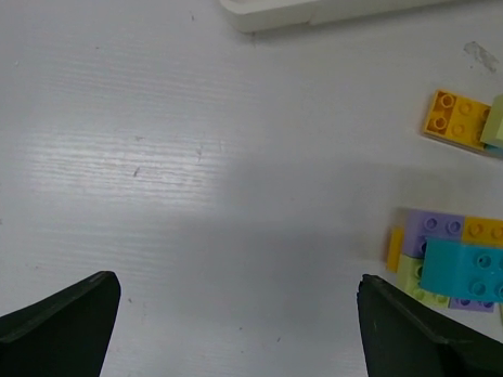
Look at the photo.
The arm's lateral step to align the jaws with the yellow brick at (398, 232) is 11.6 cm to the right.
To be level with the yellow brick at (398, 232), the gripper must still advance 12.0 cm.
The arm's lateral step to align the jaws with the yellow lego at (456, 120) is 15.7 cm to the right.
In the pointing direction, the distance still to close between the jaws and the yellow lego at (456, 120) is 18.0 cm.
